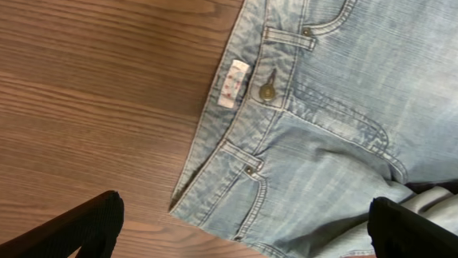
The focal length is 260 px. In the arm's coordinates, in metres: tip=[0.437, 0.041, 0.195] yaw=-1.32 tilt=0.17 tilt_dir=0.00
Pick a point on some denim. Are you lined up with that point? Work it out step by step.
Denim: pixel (377, 41)
Going straight down, the gripper lands at: (239, 92)
Gap right in the image ≈ 0.148 m
Gap up in the image ≈ 0.057 m
Image right, in the arm's axes = (cos(yaw), sin(yaw)) = (cos(-1.32), sin(-1.32)) = (0.248, -0.969)
Image up, in the arm's axes = (-sin(yaw), cos(yaw)) = (0.969, 0.248)
Move = gap right * image right + gap up * image up = 0.148 * (0.248, -0.969) + 0.057 * (0.969, 0.248) = (0.092, -0.129) m
Target = tip + move = (0.437, 0.041) + (0.092, -0.129) = (0.529, -0.088) m
Length of the move = sqrt(0.092^2 + (-0.129)^2) = 0.158 m
Lined up (within 0.02 m)? 0.158 >= 0.02, so no
